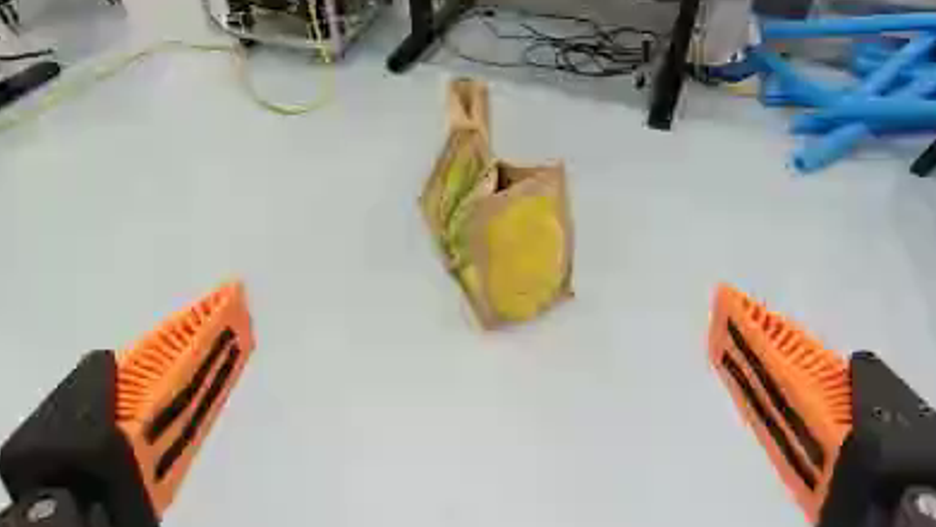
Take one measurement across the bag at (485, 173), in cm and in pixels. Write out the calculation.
Real span ~ 53.2 cm
Edges: (448, 91), (545, 307)
Apparent span = sqrt((545 - 448)**2 + (307 - 91)**2) = 237 px
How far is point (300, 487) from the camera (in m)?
0.952
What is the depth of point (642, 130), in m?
1.705
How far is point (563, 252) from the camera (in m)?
1.159
